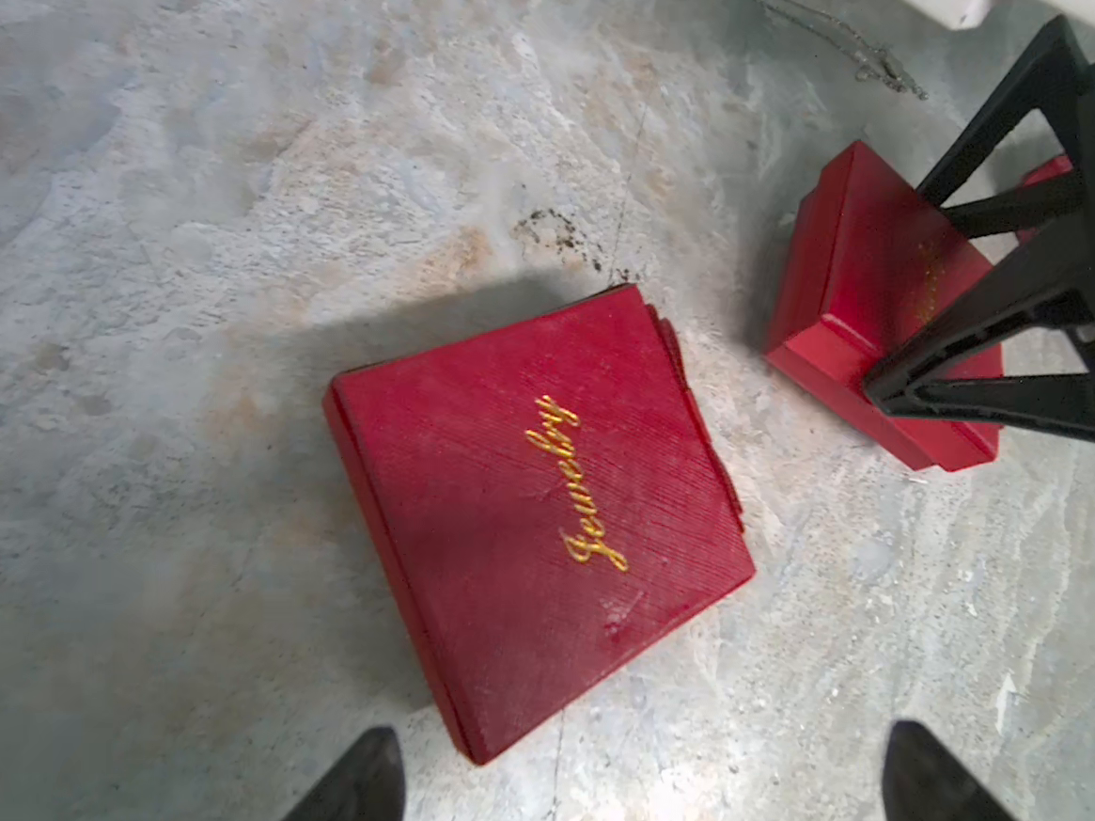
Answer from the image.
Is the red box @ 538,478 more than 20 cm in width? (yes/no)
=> no
